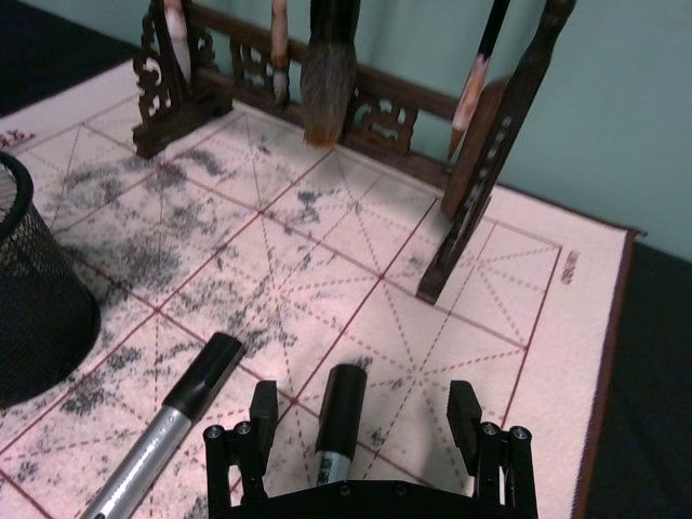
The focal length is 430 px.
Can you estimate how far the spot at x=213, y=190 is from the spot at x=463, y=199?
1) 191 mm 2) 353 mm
1) 191 mm
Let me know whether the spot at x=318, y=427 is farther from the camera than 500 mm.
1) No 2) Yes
1) No
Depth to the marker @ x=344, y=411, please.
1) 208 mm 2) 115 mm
1) 208 mm
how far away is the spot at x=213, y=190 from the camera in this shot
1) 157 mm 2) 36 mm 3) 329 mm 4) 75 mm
3) 329 mm
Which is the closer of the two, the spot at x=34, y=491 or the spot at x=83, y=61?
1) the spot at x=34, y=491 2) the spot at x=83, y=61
1) the spot at x=34, y=491
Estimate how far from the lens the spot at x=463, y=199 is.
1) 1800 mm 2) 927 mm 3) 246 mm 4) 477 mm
3) 246 mm
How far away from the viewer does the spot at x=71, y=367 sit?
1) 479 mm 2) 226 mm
2) 226 mm
